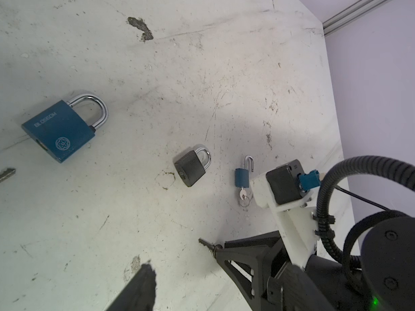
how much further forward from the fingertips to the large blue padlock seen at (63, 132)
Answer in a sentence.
In the gripper's forward direction, the gap from the tips to the large blue padlock seen at (63, 132) measures 4.4 inches.
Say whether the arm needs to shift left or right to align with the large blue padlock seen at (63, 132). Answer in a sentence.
The lateral correction needed for the large blue padlock seen at (63, 132) is to the left.
